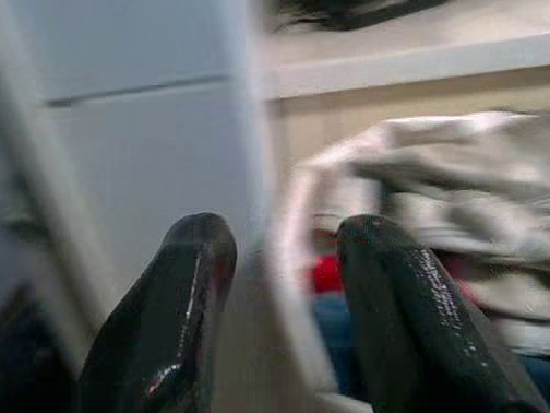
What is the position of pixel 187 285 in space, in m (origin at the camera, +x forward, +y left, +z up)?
(0.068, 0.013, -0.012)

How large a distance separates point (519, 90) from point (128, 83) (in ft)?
1.45

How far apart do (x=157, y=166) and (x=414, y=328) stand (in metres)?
0.24

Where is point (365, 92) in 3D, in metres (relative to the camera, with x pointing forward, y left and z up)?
(0.507, -0.103, 0.130)

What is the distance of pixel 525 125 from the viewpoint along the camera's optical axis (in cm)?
40.4

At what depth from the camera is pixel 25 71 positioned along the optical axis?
246mm

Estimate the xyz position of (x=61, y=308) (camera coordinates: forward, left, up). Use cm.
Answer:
(33.6, 16.5, -7.9)

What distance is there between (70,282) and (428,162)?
298 mm

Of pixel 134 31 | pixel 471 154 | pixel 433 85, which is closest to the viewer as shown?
pixel 134 31

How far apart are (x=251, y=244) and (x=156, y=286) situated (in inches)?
9.92

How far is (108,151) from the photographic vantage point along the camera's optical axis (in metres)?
0.28

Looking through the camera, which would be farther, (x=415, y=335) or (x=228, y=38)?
(x=228, y=38)

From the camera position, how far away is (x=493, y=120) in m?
0.43

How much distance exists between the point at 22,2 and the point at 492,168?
1.140 ft

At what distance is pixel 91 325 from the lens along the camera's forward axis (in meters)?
0.35

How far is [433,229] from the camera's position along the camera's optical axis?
33.3 cm

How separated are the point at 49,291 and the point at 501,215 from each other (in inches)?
13.17

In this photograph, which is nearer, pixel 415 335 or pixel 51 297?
pixel 415 335

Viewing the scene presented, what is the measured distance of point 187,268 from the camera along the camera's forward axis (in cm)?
7.1

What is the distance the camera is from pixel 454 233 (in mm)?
328

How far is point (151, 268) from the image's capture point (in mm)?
75

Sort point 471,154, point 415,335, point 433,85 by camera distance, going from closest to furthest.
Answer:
1. point 415,335
2. point 471,154
3. point 433,85

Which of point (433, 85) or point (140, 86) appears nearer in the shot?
point (140, 86)
